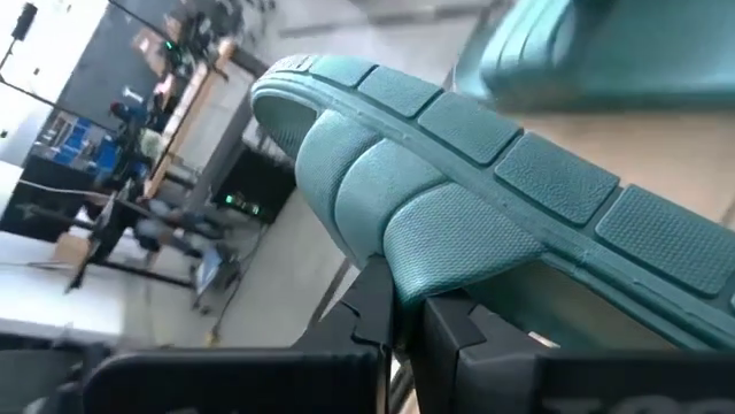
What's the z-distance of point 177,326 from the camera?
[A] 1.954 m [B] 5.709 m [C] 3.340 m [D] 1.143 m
C
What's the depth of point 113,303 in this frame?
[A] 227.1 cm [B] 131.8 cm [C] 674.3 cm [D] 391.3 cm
D
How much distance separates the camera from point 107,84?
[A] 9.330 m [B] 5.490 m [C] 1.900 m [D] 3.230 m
D
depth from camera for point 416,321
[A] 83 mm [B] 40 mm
A
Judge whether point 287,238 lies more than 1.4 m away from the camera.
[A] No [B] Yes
B
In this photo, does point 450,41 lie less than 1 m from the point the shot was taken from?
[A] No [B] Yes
A
